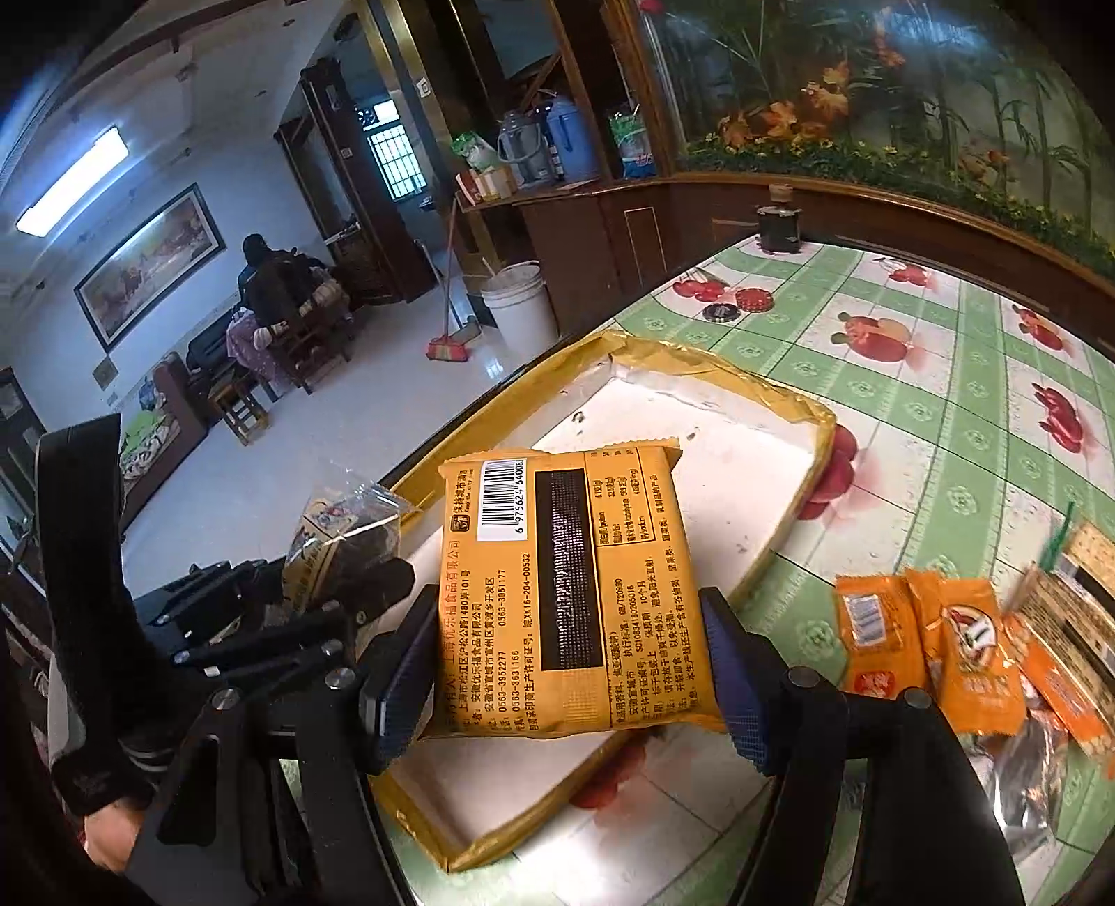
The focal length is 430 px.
Question: nearer the camera? the orange pack at [877, 617] or the yellow packet at [571, 608]
Answer: The yellow packet.

Question: i wonder if the yellow packet at [571, 608] is wider than 100 millimetres
Yes or no?
Answer: No.

Question: Next, the distance between the yellow packet at [571, 608] and the orange pack at [877, 617]. Give it in millimeters.
Answer: 147 millimetres.

